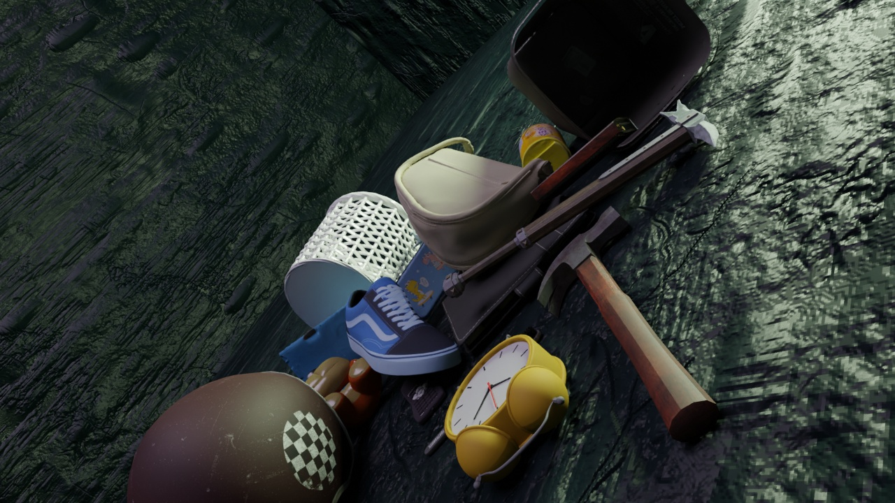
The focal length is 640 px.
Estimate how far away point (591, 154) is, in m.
0.711
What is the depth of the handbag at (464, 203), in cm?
85.3
